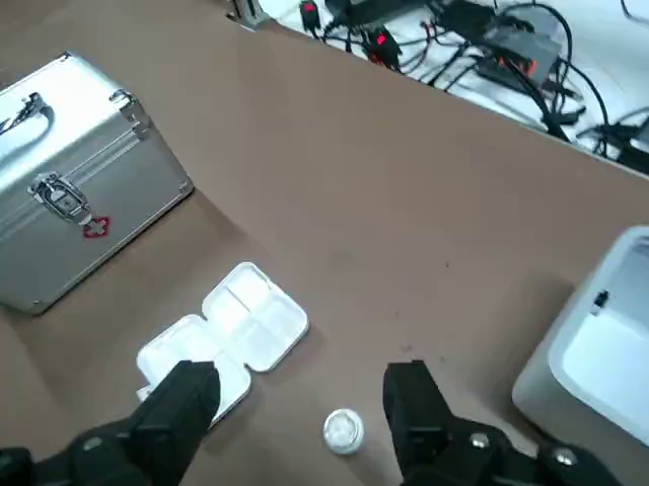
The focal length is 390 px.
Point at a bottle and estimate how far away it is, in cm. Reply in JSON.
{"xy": [342, 429], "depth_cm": 31.3}
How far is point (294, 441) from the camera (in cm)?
35.4
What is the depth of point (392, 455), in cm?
33.8
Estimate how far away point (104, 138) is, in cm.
40.1
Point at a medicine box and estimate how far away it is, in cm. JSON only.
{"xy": [225, 339], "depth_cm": 40.1}
